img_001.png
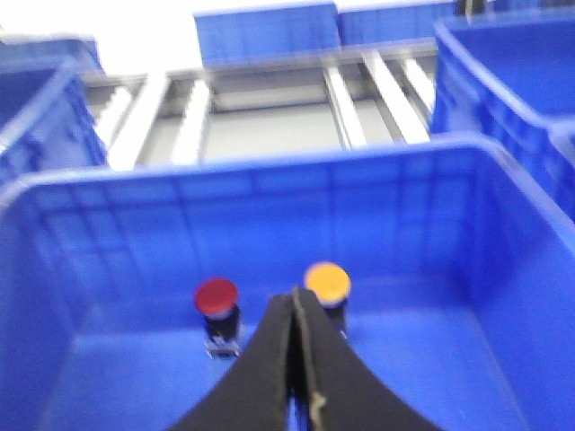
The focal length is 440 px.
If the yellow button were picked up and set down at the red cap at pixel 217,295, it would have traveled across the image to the left.
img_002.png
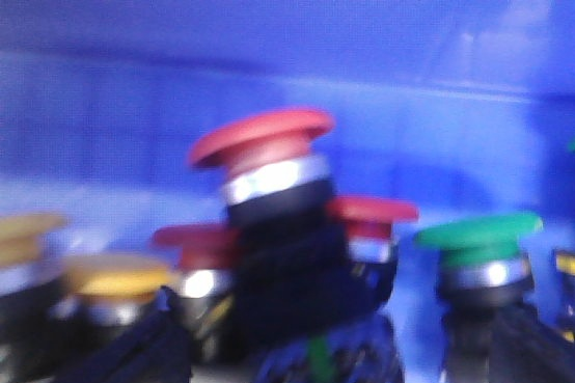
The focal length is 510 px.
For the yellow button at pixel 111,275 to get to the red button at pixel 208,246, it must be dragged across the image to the right.
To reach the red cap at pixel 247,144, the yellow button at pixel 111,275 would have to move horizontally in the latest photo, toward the right.
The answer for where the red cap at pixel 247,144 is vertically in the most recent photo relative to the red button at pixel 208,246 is up.
